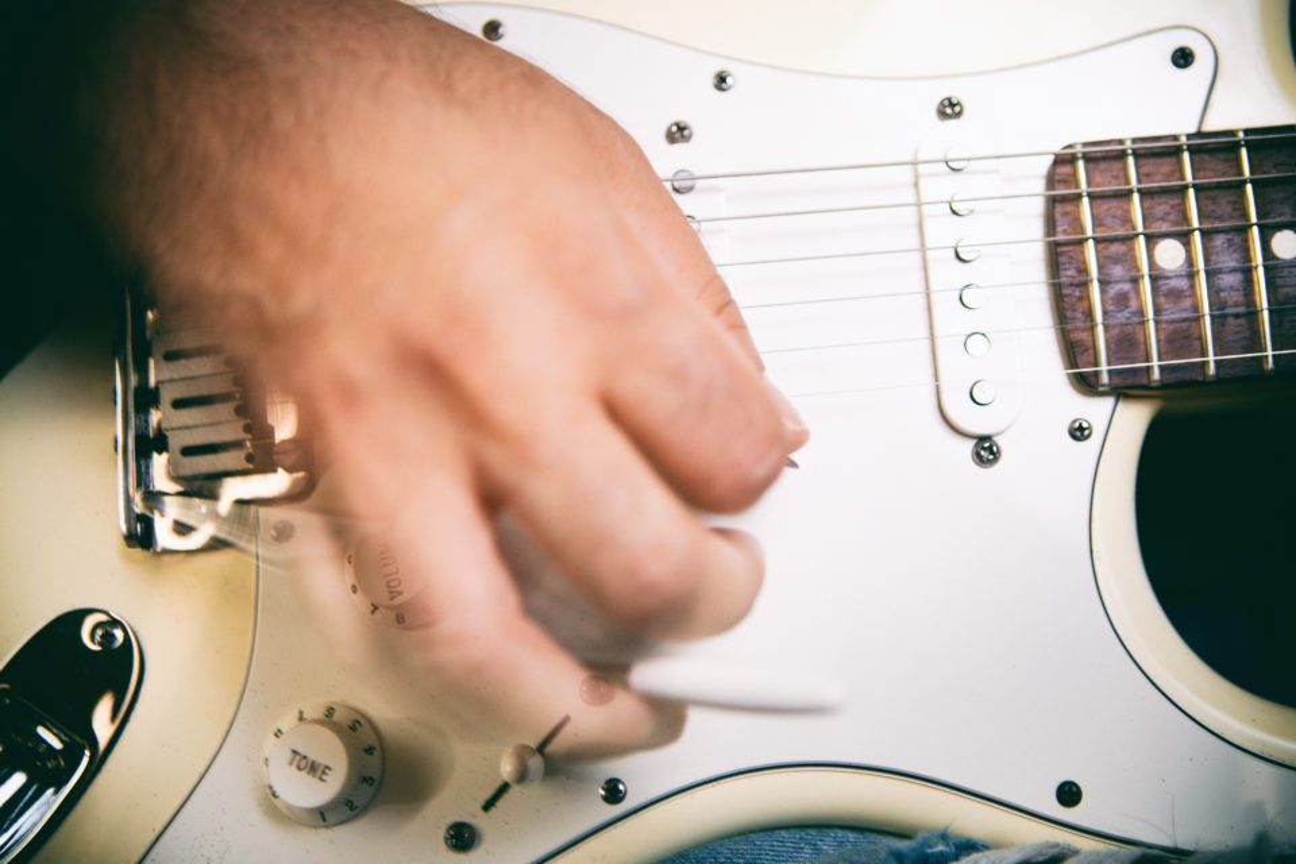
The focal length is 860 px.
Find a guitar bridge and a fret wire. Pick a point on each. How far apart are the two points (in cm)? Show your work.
Guitar bridge: at (196, 428), depth ≈ 18.3 cm
Fret wire: at (1199, 257), depth ≈ 20.3 cm
Offset in the image plane ≈ 23.1 cm
Depth offset = 20.3 − 18.3 = 2.0 cm
Total distance = √(offset in the image plane² + depth offset²) = √(23.1² + 2.0²) = 23.2 cm
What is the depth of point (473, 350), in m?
0.133
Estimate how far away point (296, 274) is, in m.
0.141
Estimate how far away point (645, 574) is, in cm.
13.6
